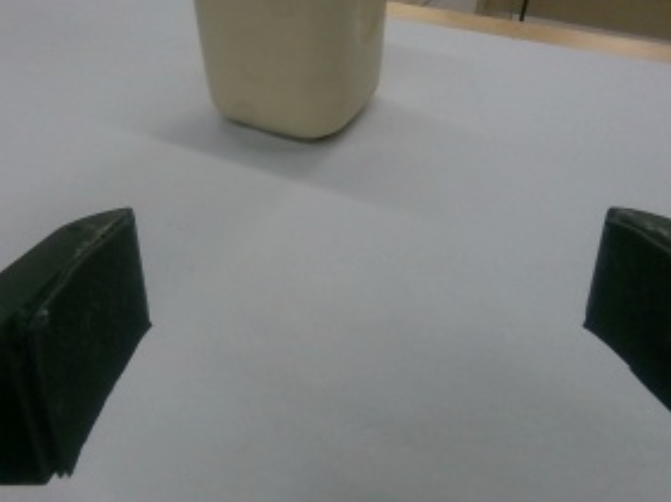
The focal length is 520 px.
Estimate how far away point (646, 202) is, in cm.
24.1
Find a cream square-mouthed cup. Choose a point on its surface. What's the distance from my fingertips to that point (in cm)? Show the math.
Where the fingertips would meet: at (371, 285), depth ≈ 11.2 cm
Cream square-mouthed cup: at (292, 46), depth ≈ 23.8 cm
Ahead = object depth - fingertip depth = 23.8 - 11.2 = 12.6 cm
Right of the fingertips ≈ -2.6 cm
Down from the fingertips ≈ -10.2 cm
Straight-line distance = sqrt(ahead^2 + right^2 + down^2) = sqrt(12.6^2 + (-2.6)^2 + (-10.2)^2) = 16.4 cm
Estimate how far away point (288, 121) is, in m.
0.268
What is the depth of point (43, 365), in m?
0.063
